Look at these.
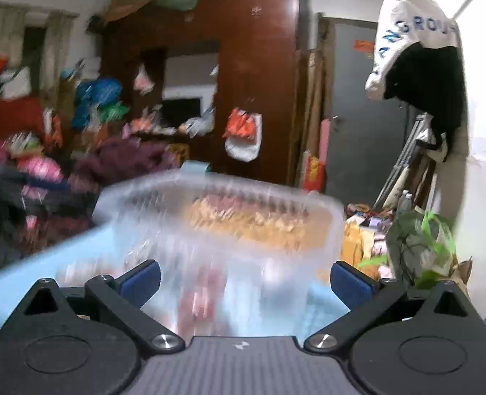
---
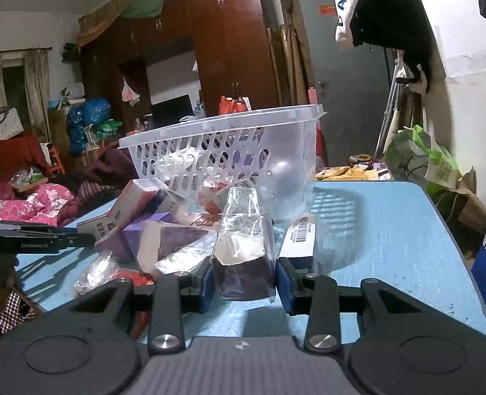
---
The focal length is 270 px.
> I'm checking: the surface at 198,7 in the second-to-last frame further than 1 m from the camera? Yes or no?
yes
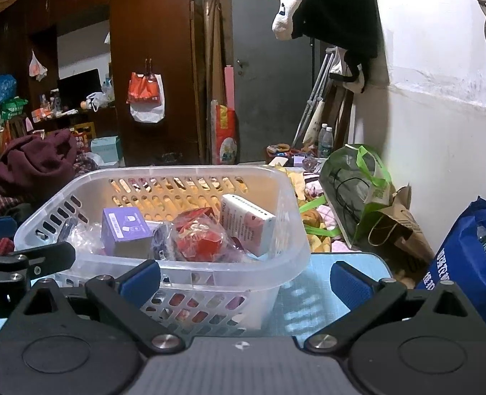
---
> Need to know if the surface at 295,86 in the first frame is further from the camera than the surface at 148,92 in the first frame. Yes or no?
no
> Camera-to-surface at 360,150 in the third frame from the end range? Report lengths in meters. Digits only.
2.38
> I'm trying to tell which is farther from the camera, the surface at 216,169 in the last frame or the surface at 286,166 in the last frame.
surface at 286,166 in the last frame
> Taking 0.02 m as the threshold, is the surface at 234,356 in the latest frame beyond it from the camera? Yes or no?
yes
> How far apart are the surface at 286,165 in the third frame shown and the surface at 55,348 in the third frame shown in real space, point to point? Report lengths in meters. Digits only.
1.45
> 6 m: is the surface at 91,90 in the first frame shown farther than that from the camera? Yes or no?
no
